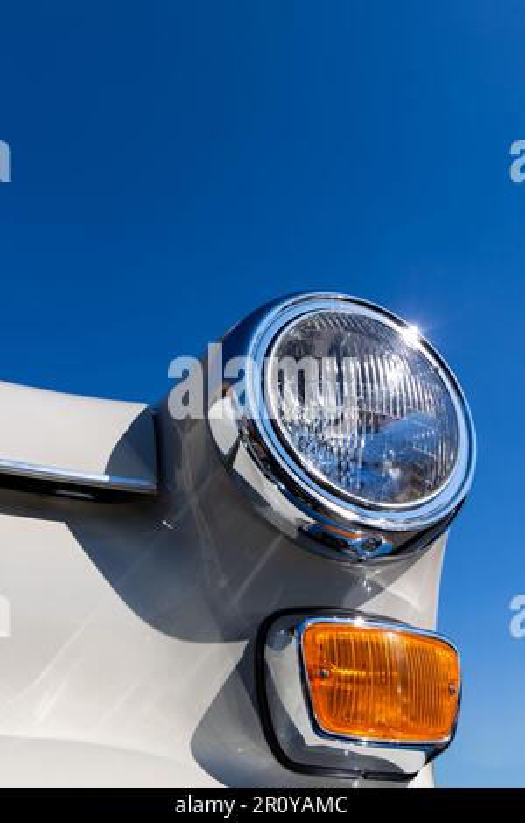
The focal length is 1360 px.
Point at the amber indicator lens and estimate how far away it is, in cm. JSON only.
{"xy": [382, 683], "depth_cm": 99.0}
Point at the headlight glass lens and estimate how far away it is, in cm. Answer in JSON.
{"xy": [363, 408], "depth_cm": 101.4}
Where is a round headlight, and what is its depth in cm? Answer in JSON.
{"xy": [343, 424], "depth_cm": 101.3}
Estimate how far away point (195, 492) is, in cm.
106.1
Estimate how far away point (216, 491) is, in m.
1.054
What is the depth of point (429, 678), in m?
1.016
